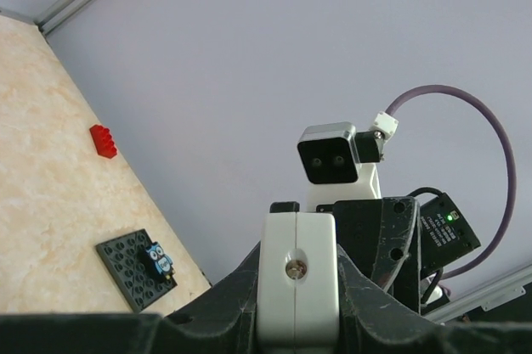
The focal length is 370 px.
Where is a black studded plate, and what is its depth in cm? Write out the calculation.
Location: (119, 250)
Opposite edges: (118, 236), (156, 299)
Size in the image = sqrt((156 - 118)^2 + (299 - 236)^2) = 74 px
Physical size ≈ 12.6 cm
Distance from the camera = focal length * physical size / size in the image = 370 * 12.6 / 74 = 63.0 cm
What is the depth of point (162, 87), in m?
0.814
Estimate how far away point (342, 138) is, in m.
0.264
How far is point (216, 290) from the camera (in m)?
0.094
